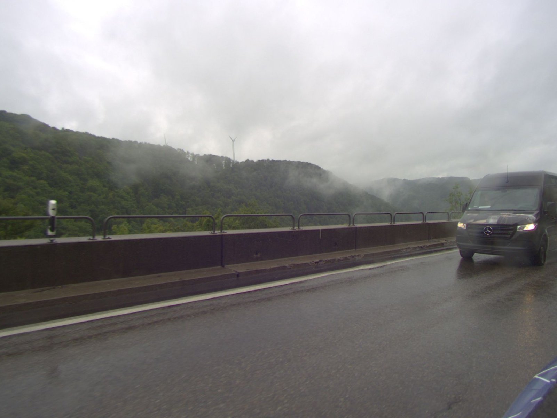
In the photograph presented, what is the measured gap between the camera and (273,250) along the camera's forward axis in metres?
8.69

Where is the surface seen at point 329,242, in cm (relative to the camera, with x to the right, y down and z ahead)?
(148, 94, 1006)

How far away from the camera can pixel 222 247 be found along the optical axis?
774cm

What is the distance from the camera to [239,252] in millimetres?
8019

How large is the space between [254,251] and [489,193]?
7.98m

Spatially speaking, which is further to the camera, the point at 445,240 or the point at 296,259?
the point at 445,240

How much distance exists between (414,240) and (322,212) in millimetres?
5321

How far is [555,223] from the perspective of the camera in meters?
9.65

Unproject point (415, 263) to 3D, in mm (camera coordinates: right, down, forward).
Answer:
(3642, 1390, 9344)

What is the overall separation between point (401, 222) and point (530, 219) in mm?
4353

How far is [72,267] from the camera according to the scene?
573cm

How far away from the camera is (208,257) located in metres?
7.44

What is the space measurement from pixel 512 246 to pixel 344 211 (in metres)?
4.37

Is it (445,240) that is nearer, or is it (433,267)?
(433,267)

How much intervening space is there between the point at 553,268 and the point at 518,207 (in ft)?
5.50

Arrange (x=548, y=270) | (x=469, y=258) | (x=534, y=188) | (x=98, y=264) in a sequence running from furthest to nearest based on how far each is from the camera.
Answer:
(x=534, y=188), (x=469, y=258), (x=548, y=270), (x=98, y=264)

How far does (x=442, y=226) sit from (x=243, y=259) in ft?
34.6

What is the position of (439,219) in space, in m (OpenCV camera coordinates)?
(7.01, 0.45, 15.30)

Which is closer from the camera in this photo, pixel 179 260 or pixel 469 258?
pixel 179 260

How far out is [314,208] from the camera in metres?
9.84

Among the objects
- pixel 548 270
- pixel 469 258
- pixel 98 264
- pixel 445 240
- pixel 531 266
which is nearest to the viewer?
pixel 98 264

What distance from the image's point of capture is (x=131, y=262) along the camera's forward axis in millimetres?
6350

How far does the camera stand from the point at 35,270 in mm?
5392
